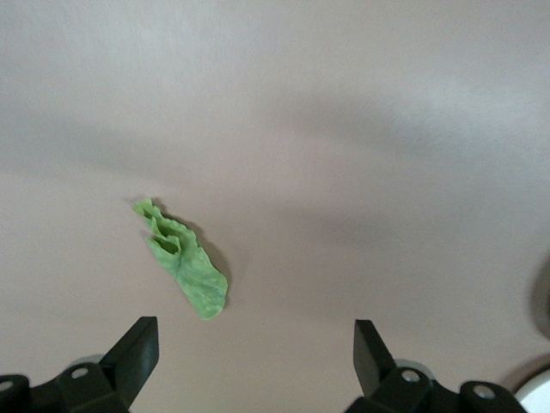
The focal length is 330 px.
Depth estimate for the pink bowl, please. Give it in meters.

no pink bowl in view

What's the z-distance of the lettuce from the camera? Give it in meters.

0.375

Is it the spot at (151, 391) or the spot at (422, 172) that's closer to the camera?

spot at (422, 172)

